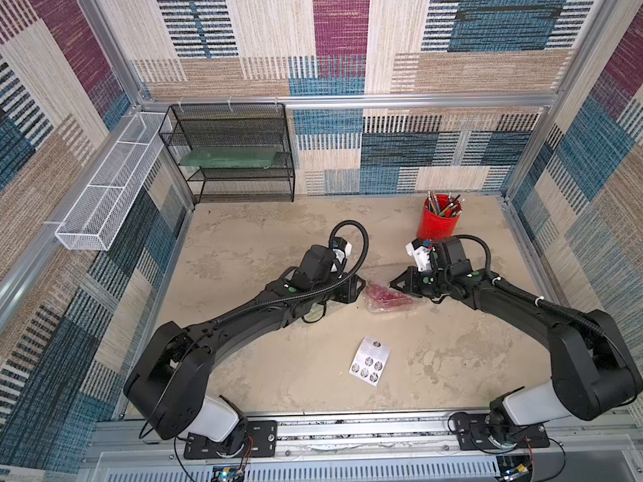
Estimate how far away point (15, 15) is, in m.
0.593
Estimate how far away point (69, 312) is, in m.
0.708
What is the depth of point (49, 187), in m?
0.663
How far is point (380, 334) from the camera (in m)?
0.904
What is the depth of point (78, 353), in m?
0.730
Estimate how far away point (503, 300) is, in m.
0.581
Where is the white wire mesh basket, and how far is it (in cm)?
(90, 227), 70.4 cm
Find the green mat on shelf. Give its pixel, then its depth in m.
(202, 157), 0.993 m
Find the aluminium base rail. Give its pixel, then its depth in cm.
(357, 446), 74.1 cm
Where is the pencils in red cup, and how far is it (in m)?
(453, 208), 0.985 m
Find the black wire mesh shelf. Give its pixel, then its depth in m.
(237, 154), 1.008 m
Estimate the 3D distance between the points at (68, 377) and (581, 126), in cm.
137.5
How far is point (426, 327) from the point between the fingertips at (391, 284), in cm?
16.2
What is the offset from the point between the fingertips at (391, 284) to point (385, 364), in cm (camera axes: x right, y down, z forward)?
-2.2, 19.2, -5.0
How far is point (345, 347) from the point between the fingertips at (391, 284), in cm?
20.5
